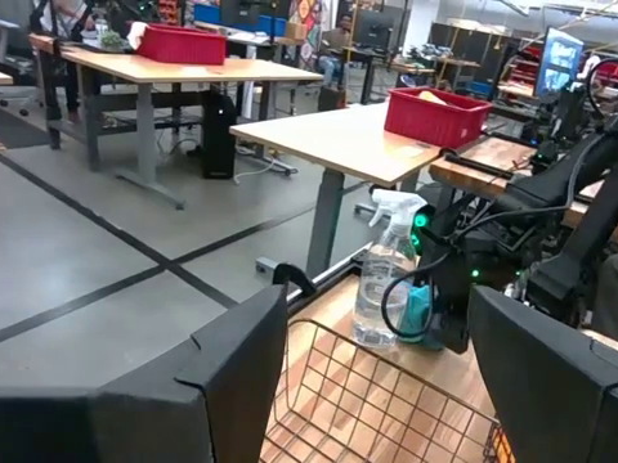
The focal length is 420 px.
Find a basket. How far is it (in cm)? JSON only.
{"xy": [447, 126], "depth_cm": 206.0}
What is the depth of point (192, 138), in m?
4.158
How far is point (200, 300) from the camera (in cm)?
211.3
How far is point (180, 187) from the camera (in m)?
3.294
